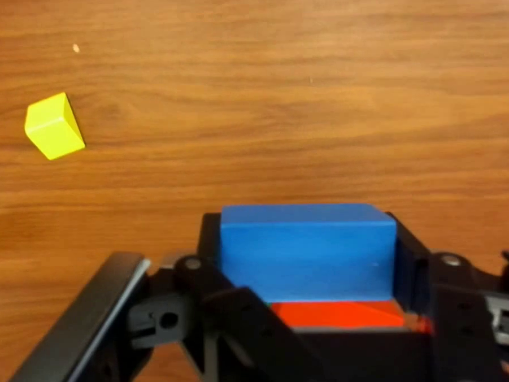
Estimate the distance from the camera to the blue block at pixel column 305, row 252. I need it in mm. Around 145 mm.
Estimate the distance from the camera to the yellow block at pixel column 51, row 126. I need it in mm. Somewhere near 286 mm.
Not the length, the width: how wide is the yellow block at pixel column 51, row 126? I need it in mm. About 34 mm across.
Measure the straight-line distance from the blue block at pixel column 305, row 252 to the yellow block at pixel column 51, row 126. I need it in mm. Just about 216 mm.
